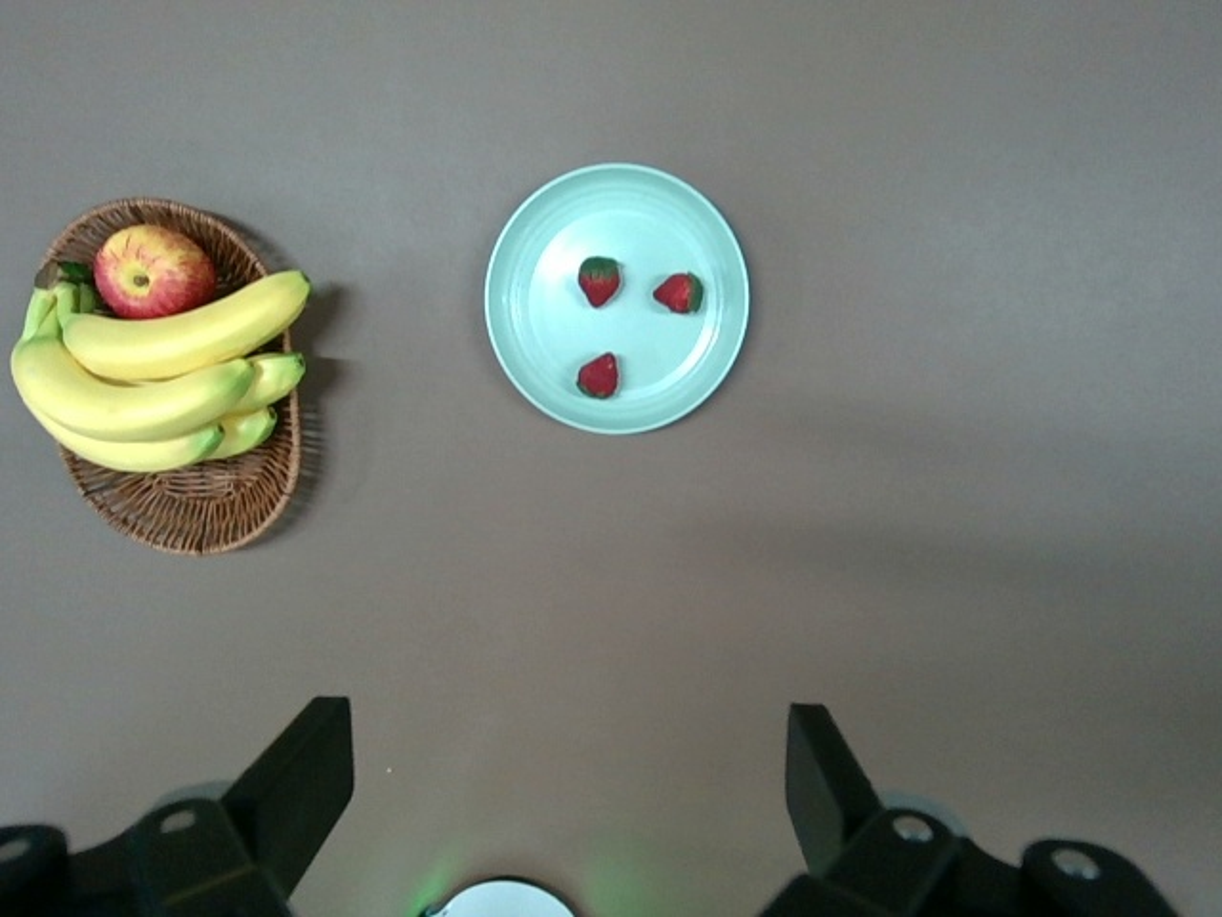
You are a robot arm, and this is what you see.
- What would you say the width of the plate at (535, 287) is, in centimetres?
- 20.0 centimeters
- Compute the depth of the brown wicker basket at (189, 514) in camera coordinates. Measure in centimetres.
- 61.8 centimeters
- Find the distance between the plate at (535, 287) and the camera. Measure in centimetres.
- 57.3 centimeters
